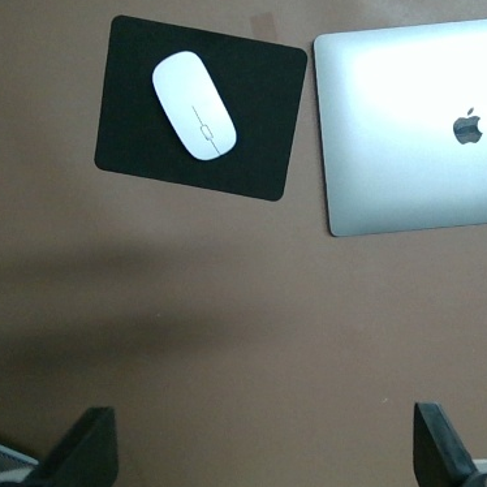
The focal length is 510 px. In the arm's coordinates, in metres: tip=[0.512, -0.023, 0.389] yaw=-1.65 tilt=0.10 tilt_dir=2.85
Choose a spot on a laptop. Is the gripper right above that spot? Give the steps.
Laptop: pixel (473, 121)
Going straight down, the gripper lands at: (297, 217)
Error right in the image ≈ 0.187 m
Error up in the image ≈ 0.098 m
Image right, in the arm's axes = (cos(yaw), sin(yaw)) = (cos(-1.65), sin(-1.65)) = (-0.079, -0.997)
Image up, in the arm's axes = (-sin(yaw), cos(yaw)) = (0.997, -0.079)
Move = error right × image right + error up × image up = 0.187 × (-0.079, -0.997) + 0.098 × (0.997, -0.079) = (0.083, -0.194) m
Target = tip + move = (0.512, -0.023) + (0.083, -0.194) = (0.595, -0.217) m
Distance to move = √(0.083² + (-0.194)²) = 0.211 m
Lined up (within 0.02 m)? 0.211 ≥ 0.02, so no
